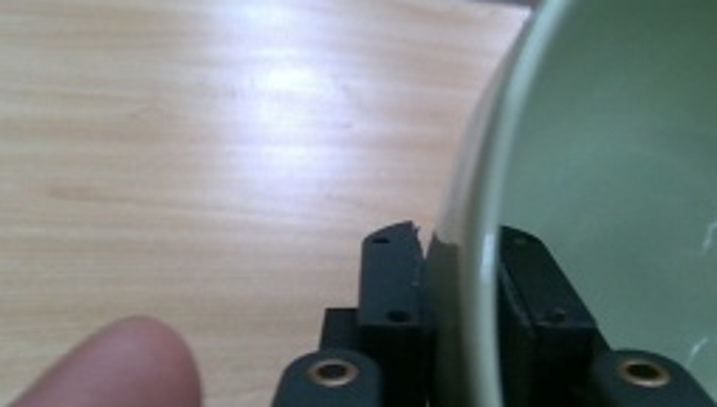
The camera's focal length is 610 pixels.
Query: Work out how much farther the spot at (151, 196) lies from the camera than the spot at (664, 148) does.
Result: 12.7 centimeters
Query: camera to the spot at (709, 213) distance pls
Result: 14.8 centimeters
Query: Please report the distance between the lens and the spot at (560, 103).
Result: 11.6 centimeters
